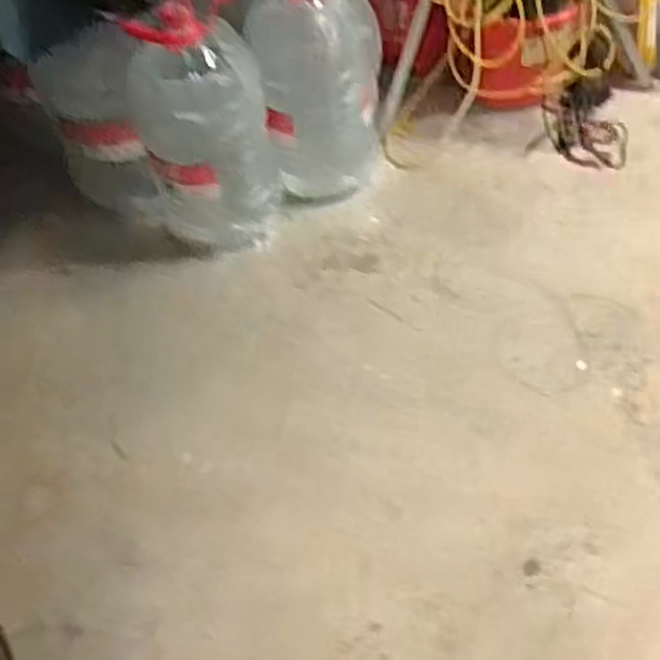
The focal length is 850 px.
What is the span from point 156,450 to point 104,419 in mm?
110

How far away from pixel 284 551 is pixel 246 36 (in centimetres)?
93.1

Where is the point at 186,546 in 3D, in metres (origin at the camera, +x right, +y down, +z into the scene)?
(-0.226, 0.339, 1.356)

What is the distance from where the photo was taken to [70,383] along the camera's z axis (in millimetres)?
1497

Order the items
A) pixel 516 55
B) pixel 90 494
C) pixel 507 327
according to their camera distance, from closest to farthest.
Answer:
pixel 90 494 < pixel 507 327 < pixel 516 55

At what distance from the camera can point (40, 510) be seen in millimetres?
1456

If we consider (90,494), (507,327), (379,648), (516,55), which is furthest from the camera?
(516,55)

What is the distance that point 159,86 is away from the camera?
1.528m

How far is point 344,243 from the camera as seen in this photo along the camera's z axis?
5.745ft

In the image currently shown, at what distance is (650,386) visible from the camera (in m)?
1.473

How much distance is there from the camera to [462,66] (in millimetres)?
1848

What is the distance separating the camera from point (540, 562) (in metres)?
1.321

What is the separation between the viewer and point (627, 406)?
1.456 metres

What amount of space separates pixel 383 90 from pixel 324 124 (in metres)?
0.327

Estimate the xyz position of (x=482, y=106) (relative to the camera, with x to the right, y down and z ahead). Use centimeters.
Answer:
(33.5, -49.3, 186.7)

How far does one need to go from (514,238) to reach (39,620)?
1.120 meters

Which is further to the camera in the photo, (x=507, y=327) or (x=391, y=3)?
(x=391, y=3)

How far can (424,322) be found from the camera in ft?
5.289

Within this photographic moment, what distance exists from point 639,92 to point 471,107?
15.21 inches

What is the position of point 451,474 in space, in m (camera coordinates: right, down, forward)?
(0.202, 0.239, 1.422)

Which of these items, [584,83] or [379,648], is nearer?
[379,648]

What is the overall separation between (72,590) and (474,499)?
2.128ft
